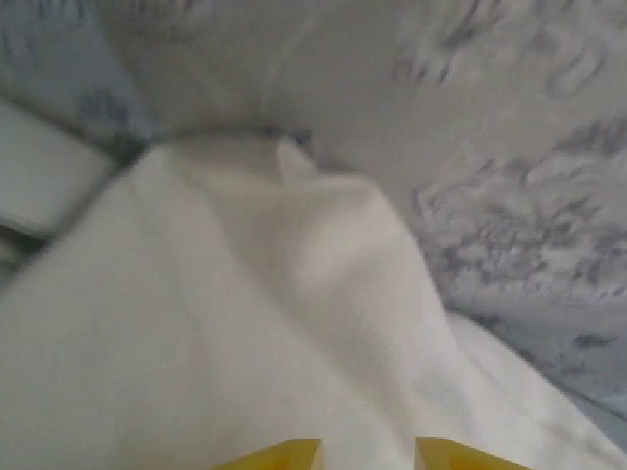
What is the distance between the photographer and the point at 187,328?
0.407ft

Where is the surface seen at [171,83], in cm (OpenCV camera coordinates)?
(-2.3, -2.5, 9.8)

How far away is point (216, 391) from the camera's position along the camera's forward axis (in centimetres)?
12.6

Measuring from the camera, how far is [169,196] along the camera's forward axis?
11.8 centimetres

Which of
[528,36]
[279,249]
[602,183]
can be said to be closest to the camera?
[528,36]

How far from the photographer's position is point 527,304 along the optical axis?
152 mm

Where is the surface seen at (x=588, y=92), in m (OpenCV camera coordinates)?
(0.040, -0.021, 0.082)

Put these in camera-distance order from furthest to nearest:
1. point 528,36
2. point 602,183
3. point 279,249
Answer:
point 279,249, point 602,183, point 528,36

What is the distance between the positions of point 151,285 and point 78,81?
4.1 centimetres

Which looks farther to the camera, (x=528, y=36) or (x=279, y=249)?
(x=279, y=249)

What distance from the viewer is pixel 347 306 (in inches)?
5.19

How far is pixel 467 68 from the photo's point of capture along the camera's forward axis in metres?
0.083

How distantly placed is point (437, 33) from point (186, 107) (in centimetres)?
4.6

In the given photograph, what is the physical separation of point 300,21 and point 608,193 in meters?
0.063

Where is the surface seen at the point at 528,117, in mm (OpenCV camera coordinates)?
(33, -18, 89)

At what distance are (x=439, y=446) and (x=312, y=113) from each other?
0.056 metres

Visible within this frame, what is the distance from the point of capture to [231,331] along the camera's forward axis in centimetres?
12.7

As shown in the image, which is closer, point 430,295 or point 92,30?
point 92,30

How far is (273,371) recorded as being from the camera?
0.429ft

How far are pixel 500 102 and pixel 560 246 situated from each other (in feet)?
0.157

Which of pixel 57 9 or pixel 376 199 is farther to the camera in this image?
pixel 376 199

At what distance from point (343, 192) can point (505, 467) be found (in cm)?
5.9

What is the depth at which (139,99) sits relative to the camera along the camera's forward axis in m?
0.104
